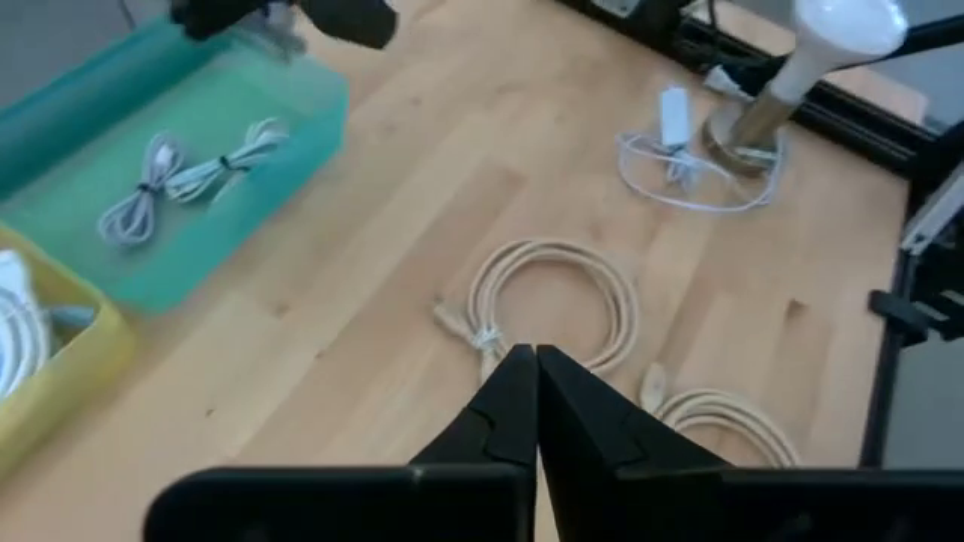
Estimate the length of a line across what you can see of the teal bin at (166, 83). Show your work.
True size ~ 19.6 cm
Edge pixels: (88, 61), (250, 233)
Size in the image = sqrt((250 - 88)**2 + (233 - 61)**2) = 236 px
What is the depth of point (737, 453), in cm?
39.7
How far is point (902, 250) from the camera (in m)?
0.530
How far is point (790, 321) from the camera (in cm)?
46.5
